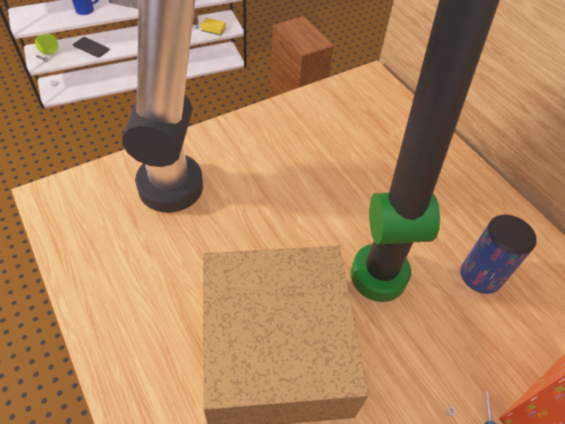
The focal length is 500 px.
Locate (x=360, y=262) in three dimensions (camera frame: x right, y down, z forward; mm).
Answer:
(116, 75, 746)

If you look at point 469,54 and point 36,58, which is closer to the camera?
point 469,54

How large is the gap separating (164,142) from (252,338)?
0.973 feet

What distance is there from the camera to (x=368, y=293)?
0.74 meters

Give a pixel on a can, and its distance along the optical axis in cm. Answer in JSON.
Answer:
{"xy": [498, 253], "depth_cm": 68.3}

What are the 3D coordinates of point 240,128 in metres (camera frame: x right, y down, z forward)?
(-0.079, -0.158, 0.950)

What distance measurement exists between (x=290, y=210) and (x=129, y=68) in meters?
1.64

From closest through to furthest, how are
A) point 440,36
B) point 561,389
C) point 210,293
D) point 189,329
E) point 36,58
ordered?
point 440,36 < point 561,389 < point 210,293 < point 189,329 < point 36,58

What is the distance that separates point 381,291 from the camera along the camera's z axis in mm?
722

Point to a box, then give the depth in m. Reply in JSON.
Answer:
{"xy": [279, 337], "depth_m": 0.606}

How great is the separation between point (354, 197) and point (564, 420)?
444 mm

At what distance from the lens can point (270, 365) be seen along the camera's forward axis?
0.59 metres

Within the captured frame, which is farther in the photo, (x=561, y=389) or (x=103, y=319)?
(x=103, y=319)

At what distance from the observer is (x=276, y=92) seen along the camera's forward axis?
1993mm

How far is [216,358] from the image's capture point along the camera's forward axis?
0.59 m

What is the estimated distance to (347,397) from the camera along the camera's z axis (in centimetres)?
56.9

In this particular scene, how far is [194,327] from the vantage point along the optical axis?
2.330 ft

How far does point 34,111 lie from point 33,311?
0.90m

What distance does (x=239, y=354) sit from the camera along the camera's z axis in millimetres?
591
